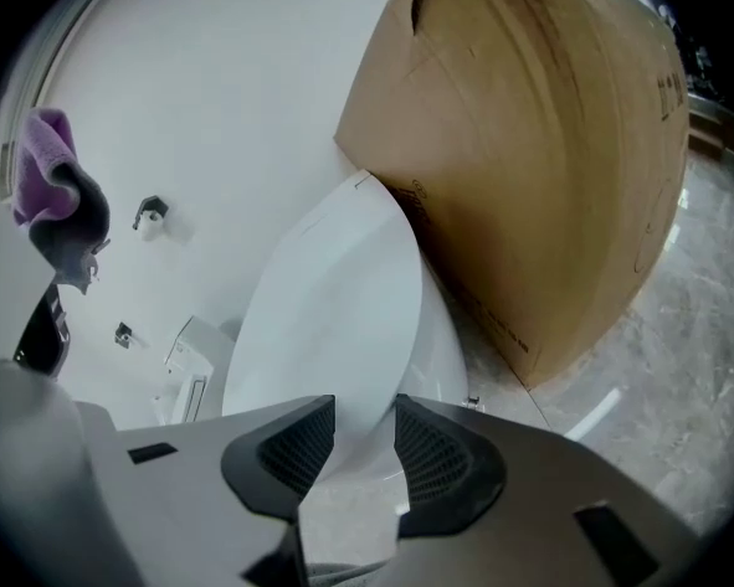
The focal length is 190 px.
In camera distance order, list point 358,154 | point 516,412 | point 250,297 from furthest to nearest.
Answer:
point 250,297
point 358,154
point 516,412

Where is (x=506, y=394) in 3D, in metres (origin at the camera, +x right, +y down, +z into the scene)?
(0.352, 0.246, 0.375)

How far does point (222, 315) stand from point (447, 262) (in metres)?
1.211

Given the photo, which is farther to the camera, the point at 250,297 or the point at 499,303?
the point at 250,297

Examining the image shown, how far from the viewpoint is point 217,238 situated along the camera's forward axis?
73.2 cm

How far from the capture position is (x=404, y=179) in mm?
302

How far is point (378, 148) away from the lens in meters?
0.302

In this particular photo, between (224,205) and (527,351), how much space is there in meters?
1.108

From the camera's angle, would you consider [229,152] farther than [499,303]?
Yes

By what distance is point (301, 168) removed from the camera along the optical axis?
0.667 meters

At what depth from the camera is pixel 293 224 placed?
788mm

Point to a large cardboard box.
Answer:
[534,173]

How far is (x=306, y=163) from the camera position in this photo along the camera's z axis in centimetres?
66.1

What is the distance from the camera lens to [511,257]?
0.594ft

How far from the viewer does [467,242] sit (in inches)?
10.24

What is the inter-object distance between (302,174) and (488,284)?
775mm

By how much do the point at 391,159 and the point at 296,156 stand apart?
0.575m

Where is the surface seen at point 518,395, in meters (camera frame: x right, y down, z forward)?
(0.376, 0.244, 0.355)

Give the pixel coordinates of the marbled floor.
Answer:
(658, 359)
